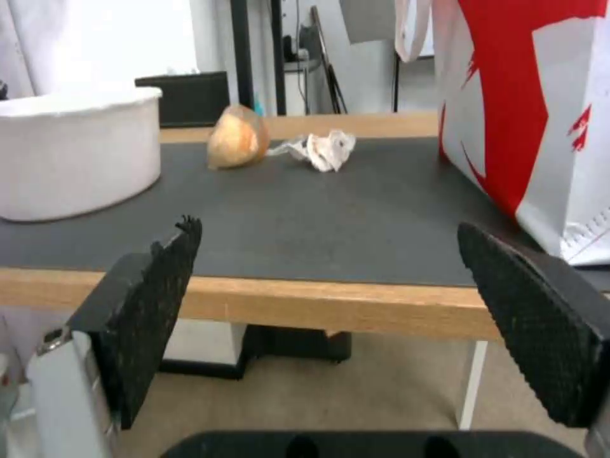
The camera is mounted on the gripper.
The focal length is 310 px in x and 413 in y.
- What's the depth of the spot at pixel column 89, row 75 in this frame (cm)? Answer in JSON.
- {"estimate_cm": 90.2}
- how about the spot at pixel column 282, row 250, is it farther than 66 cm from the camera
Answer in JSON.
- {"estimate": false}
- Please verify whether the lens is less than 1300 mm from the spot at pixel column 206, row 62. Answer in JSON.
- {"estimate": true}
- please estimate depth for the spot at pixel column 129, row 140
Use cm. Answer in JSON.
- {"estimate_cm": 37.2}
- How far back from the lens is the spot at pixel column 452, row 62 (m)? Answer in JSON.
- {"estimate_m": 0.328}
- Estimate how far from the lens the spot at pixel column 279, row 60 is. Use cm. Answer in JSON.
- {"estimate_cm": 147.7}
